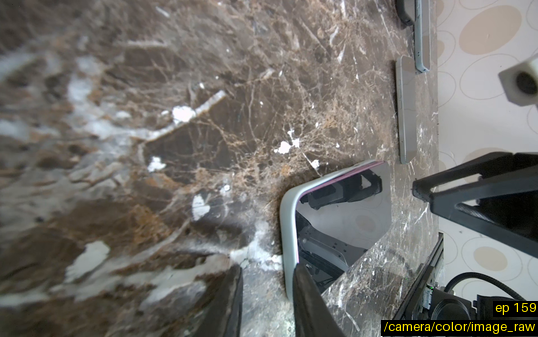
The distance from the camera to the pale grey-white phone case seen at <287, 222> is 0.111 m.
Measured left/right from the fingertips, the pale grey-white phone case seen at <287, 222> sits 0.014 m to the right.
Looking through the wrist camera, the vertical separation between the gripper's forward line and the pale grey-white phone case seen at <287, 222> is 0.012 m up.
